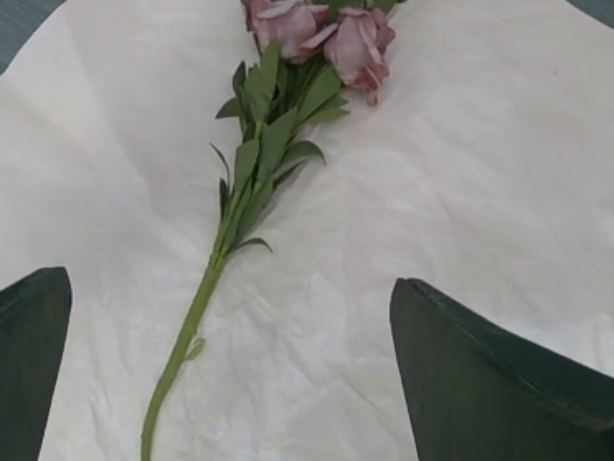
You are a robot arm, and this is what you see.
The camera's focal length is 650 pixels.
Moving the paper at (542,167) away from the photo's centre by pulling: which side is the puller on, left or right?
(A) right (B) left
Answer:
(A) right
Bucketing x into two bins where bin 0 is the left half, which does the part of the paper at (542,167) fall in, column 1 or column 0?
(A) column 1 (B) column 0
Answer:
(A) column 1
